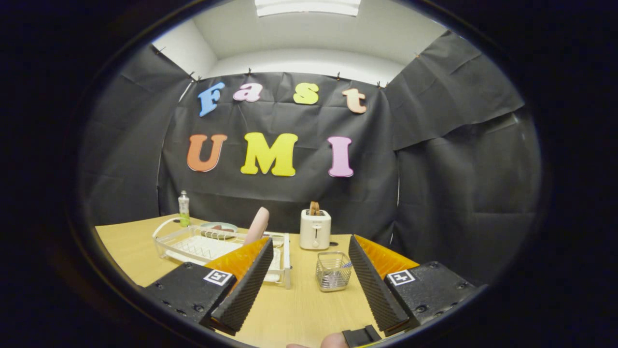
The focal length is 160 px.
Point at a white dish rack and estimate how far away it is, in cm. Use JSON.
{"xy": [193, 244], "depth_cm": 38.4}
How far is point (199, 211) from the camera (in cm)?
81.8
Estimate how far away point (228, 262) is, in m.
0.083
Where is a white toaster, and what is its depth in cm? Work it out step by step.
Position in the image: (315, 229)
Opposite edges: (300, 229), (330, 230)
Apparent size = √((330 - 300)² + (230 - 229)²) = 30 px
Real size ≈ 11.3 cm
Distance = focal length · real size / apparent size = 160 · 11.3 / 30 = 60.3 cm
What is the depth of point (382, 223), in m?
0.942
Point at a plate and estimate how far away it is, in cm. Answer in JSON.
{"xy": [218, 227], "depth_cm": 65.2}
